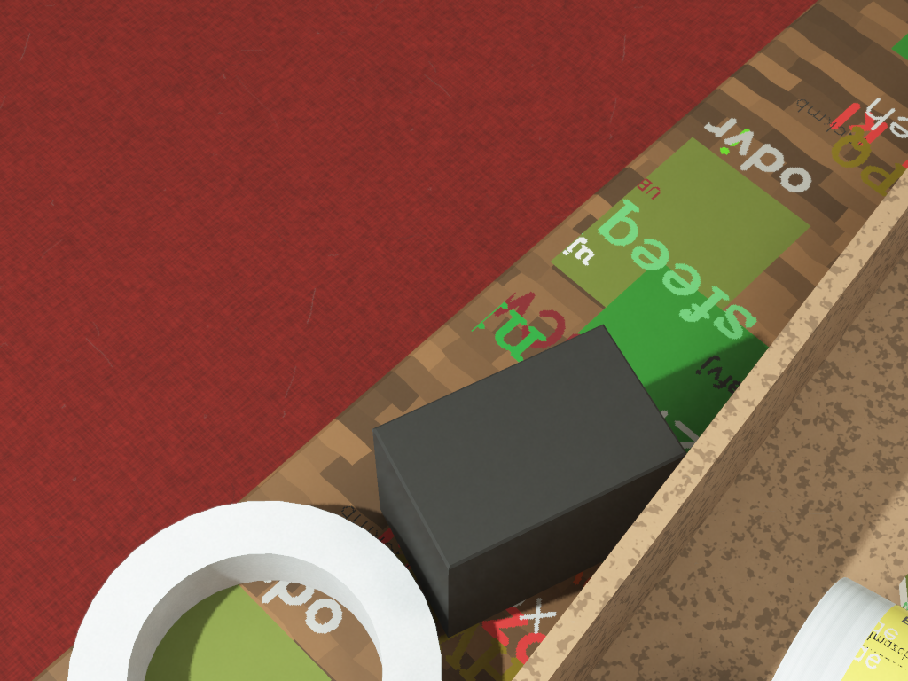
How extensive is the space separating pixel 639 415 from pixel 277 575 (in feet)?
0.423

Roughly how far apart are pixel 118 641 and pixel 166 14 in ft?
3.505

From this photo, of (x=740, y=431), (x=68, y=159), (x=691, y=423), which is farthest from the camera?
(x=68, y=159)

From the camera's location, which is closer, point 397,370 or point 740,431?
point 740,431

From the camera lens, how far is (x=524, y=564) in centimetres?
45.3

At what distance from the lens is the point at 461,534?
428mm

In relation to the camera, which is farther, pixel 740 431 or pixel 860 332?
pixel 860 332

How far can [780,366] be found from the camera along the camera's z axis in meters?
0.441

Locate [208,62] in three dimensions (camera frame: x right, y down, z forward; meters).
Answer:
(-0.228, -0.258, 1.400)

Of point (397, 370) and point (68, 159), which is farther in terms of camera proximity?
point (68, 159)

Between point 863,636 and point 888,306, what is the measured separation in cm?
18.1

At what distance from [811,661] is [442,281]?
36.13 inches

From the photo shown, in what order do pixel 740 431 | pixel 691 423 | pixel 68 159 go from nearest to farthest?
pixel 740 431 → pixel 691 423 → pixel 68 159

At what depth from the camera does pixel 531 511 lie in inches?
17.00

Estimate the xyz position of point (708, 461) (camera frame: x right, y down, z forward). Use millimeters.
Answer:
(72, 34, 426)

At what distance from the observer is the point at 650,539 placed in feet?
1.360

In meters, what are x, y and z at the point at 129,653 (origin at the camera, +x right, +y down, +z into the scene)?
(-0.097, 0.093, 0.450)

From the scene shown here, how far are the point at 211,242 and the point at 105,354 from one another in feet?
0.445

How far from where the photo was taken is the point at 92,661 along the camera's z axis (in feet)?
1.474

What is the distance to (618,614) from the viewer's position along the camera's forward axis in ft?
1.448

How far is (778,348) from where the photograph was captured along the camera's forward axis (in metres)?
0.444

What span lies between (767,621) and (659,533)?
0.084 meters

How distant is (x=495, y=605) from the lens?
18.60 inches
